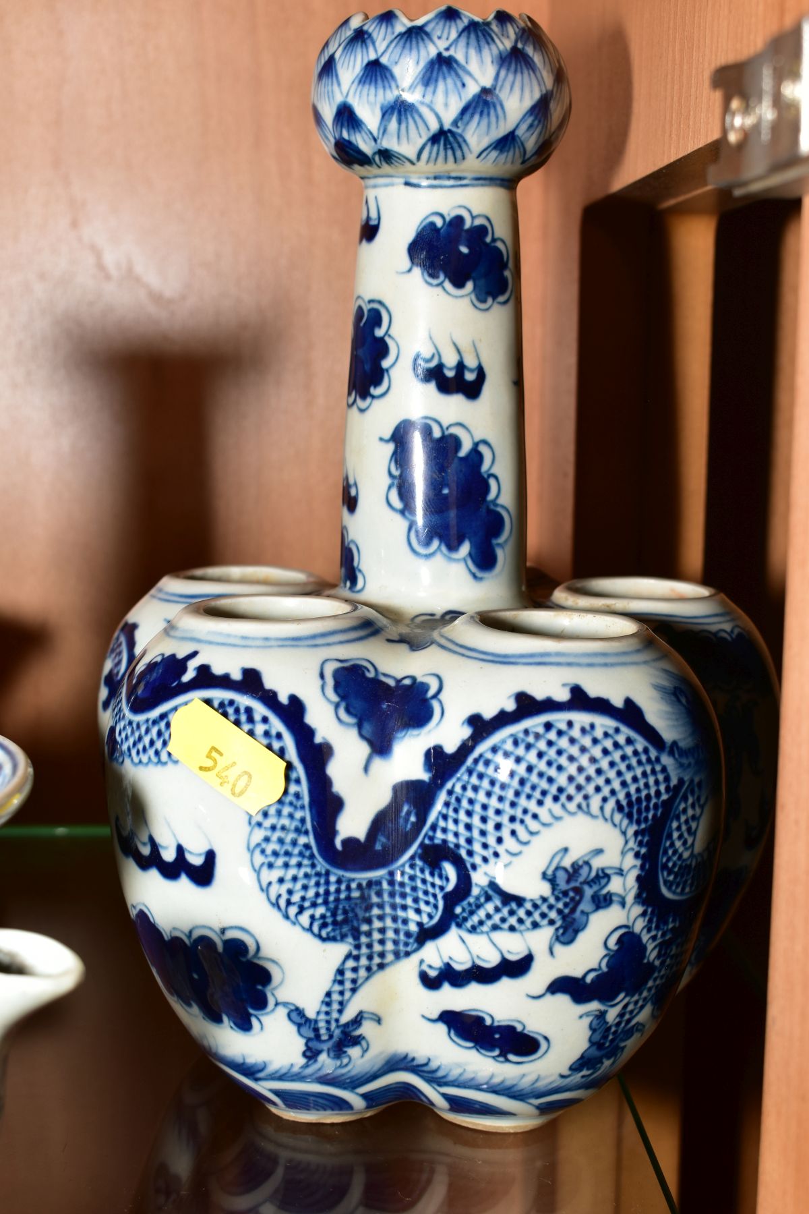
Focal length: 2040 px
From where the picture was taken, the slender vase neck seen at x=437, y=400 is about 460 millimetres away.
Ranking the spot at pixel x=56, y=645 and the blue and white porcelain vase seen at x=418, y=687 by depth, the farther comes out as the spot at pixel x=56, y=645.
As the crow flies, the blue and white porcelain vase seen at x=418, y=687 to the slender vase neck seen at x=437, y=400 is 75 millimetres.
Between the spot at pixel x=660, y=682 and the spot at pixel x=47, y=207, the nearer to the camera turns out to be the spot at pixel x=660, y=682.
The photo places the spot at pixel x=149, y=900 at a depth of 427 millimetres.
